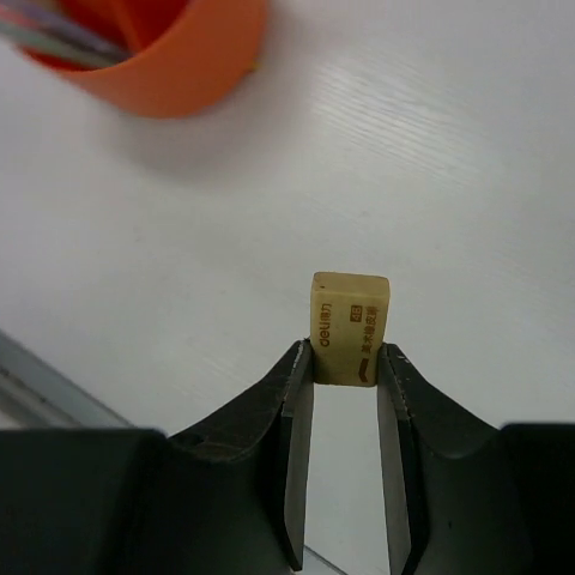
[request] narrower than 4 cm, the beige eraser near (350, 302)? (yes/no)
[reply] Yes
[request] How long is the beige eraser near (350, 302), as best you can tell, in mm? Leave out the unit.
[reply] 35
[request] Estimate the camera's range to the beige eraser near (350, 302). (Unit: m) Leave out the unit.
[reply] 0.131
